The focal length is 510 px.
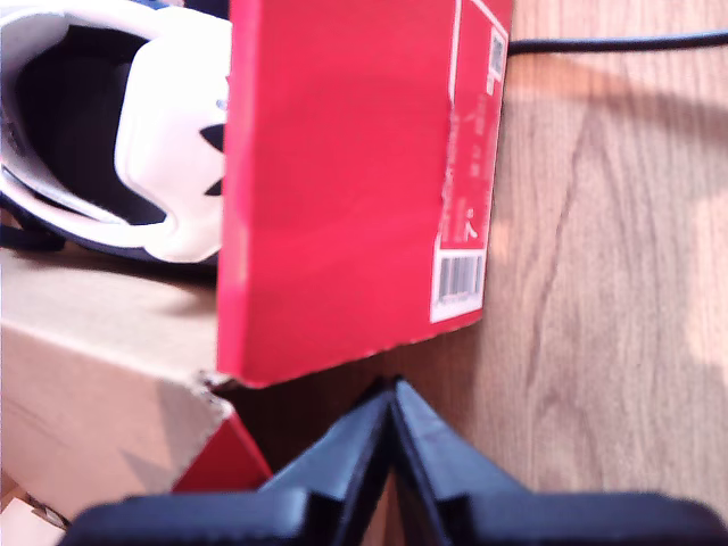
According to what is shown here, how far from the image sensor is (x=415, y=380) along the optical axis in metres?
0.198

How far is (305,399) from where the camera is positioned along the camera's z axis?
0.228 meters

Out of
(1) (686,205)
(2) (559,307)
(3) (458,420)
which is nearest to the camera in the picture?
(1) (686,205)

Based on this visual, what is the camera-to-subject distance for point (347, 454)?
91 millimetres

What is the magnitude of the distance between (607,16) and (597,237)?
0.217 ft

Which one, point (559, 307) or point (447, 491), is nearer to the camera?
point (447, 491)

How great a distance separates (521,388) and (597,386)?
24 mm

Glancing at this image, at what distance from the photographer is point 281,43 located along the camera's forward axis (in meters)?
0.081

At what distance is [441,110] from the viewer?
126 millimetres

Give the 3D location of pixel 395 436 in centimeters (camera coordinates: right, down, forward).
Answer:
(0.4, 3.4, 11.4)

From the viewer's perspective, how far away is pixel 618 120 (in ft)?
0.510

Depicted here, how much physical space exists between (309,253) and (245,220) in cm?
1.5

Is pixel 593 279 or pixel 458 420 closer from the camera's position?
pixel 593 279

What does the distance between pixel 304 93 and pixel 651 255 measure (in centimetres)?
11.7

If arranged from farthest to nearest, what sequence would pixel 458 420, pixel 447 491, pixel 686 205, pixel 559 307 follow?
pixel 458 420, pixel 559 307, pixel 686 205, pixel 447 491

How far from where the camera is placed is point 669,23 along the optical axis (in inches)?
5.79

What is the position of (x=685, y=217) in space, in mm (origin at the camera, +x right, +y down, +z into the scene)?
(88, -19, 148)

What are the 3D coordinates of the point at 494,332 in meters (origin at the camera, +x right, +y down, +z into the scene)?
(0.041, 0.017, 0.180)

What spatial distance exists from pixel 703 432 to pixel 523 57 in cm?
12.7

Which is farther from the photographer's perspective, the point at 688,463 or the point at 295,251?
the point at 688,463

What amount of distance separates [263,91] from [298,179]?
0.049 ft

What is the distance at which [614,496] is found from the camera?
0.057m

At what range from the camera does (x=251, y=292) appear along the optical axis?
0.082 meters
